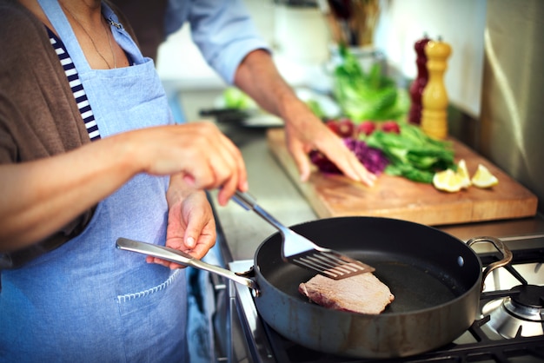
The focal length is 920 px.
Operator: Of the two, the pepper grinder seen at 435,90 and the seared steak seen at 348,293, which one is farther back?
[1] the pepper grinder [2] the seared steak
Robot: [1]
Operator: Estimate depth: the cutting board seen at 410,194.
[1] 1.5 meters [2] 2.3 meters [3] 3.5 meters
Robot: [1]
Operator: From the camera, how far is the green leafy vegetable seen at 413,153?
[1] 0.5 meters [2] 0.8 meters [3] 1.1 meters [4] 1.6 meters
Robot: [4]
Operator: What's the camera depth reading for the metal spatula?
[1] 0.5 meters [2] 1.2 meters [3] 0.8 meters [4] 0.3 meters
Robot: [2]
